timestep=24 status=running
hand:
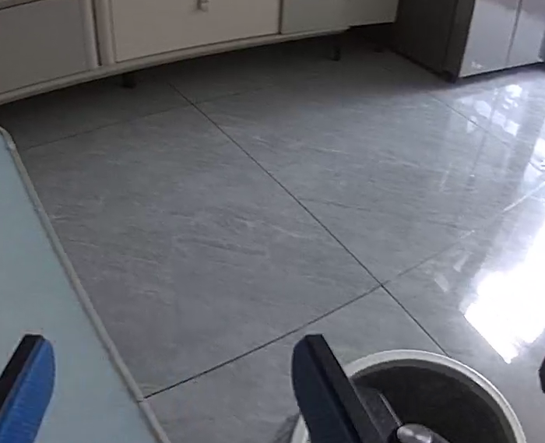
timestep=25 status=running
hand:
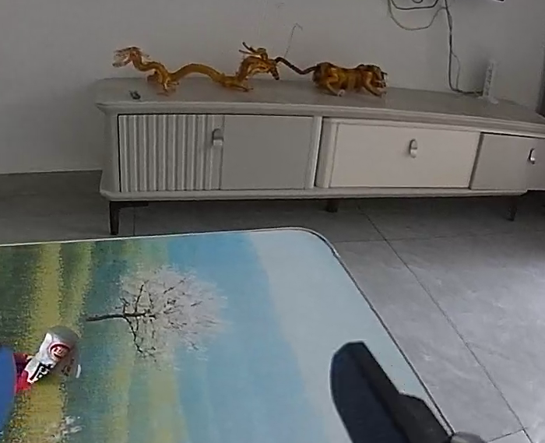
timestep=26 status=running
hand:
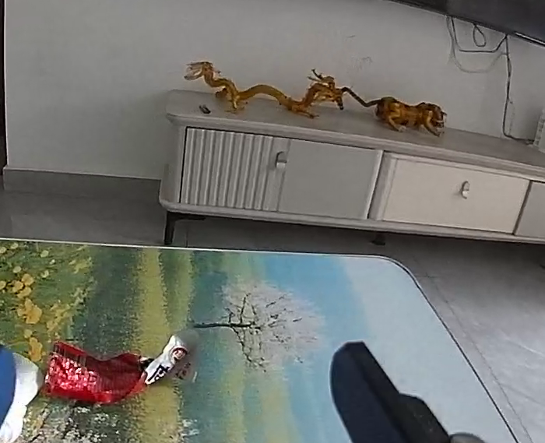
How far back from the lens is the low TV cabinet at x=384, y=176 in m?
1.44 meters
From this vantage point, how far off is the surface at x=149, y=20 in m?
1.39 meters
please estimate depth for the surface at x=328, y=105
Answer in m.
1.55 meters
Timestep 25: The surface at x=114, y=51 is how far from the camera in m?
1.38 meters
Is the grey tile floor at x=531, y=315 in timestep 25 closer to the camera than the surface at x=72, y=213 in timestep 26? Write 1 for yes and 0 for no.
1
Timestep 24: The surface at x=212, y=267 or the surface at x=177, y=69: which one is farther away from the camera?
The surface at x=177, y=69
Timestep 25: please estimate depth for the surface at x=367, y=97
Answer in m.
1.50 meters
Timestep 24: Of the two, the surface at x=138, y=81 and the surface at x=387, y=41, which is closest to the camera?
The surface at x=138, y=81
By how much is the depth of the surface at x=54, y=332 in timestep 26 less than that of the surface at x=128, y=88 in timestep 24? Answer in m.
1.06 meters
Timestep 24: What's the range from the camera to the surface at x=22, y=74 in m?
1.08 meters
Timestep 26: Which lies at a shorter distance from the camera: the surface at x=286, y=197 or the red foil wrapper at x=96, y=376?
The red foil wrapper at x=96, y=376
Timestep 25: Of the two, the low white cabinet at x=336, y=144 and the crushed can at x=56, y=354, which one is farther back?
The low white cabinet
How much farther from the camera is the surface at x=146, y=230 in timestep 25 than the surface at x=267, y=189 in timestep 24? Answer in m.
0.30 meters
